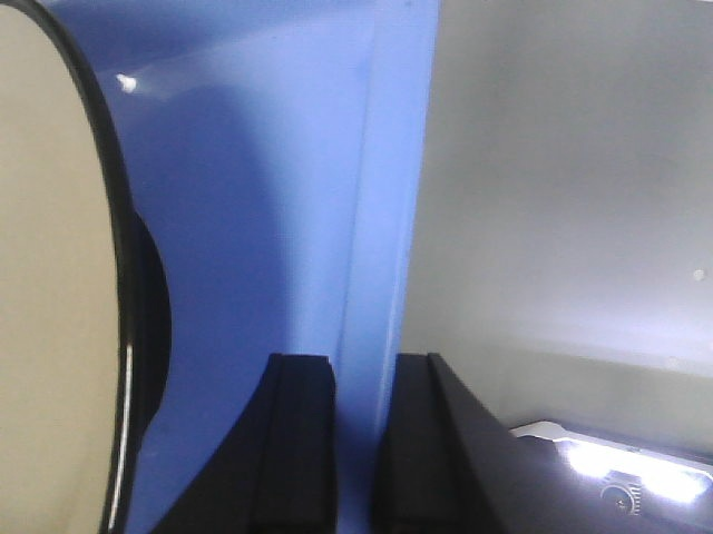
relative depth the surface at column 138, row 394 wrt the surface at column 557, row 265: -86.0 cm.
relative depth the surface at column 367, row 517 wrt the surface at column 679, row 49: -105.6 cm.
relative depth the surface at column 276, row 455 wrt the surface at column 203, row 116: -11.1 cm.
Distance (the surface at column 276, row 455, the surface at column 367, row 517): 2.6 cm.
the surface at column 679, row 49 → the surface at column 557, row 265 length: 57.6 cm.
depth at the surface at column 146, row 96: 21.0 cm.
